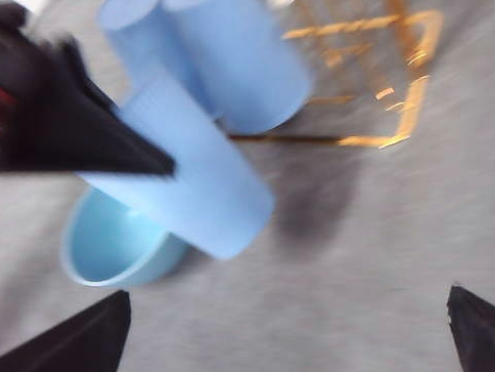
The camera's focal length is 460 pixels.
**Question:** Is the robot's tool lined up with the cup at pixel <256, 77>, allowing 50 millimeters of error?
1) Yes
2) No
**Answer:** 1) Yes

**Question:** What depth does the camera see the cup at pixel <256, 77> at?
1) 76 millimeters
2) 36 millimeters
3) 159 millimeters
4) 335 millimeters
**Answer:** 4) 335 millimeters

